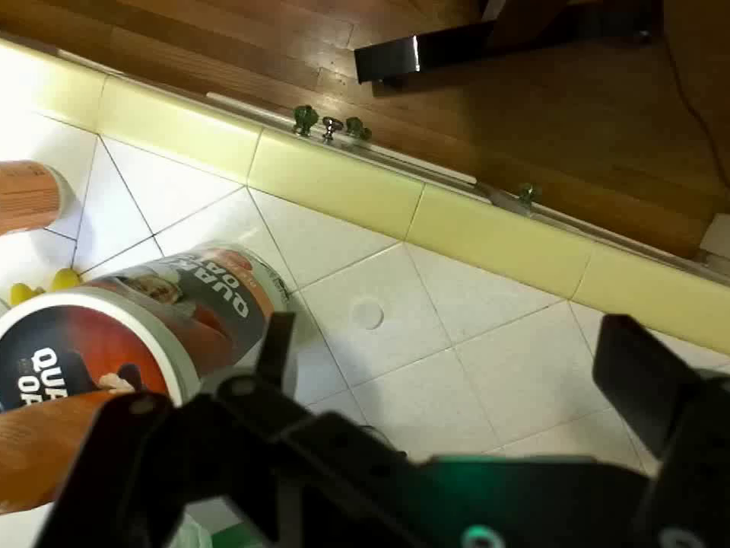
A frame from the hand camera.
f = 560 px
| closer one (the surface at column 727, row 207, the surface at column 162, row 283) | surface at column 162, row 283 |
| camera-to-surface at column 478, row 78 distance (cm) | 133 |
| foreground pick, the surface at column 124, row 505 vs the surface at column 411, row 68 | surface at column 124, row 505 |
